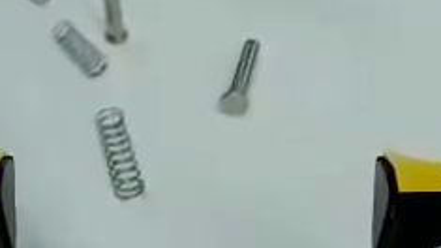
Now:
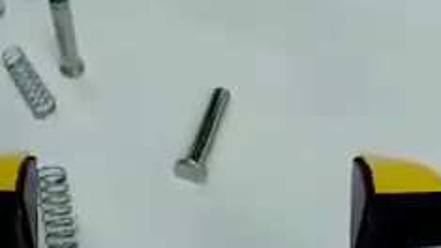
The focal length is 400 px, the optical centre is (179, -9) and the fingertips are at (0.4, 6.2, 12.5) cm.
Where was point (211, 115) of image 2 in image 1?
[245, 59]
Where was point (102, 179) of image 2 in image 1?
[155, 119]
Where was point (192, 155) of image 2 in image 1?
[233, 89]
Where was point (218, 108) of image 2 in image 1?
[250, 55]
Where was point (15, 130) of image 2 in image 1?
[68, 90]
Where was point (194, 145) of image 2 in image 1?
[233, 84]
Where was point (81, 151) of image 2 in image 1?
[134, 98]
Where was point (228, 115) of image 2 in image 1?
[259, 60]
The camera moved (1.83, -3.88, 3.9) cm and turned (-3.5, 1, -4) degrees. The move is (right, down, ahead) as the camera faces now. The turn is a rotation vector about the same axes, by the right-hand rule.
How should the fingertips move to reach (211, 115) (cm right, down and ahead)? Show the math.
In image 1: (245, 59)
Lens distortion: small
With the camera's turn undone = (245, 59) rotated by (3.5, -1, 4) degrees = (233, 38)
Shift in y = 38 − 115 = -77 px
Pixels from centre = 38 − (-9) = 47 px
Depth = (focal length × move down − pixels from centre × move ahead) / shift = (400 × (-3.88) − 47 × 3.9) / (-77) = (-1552 − 183.3) / (-77) = -1735.3 / (-77) = 22.5 cm
Right of the camera ≈ 1.9 cm
Down from the camera ≈ 7.2 cm
Offset = (right, down, depth) − fingertips = (1.9, 7.2, 22.5) − (0.4, 6.2, 12.5) = (1.5, 1.0, 10.0) cm
Between the fingers? no
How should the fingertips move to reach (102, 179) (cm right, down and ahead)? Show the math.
In image 1: (155, 119)
Lens distortion: too large to triangulate
Depth by eye ≈ 18.9 cm
Right of the camera ≈ -4.0 cm
Down from the camera ≈ 9.8 cm
Offset = (right, down, depth) − fingertips = (-4.0, 9.8, 18.9) − (0.4, 6.2, 12.5) = (-4.4, 3.6, 6.4) cm
Between the fingers? no
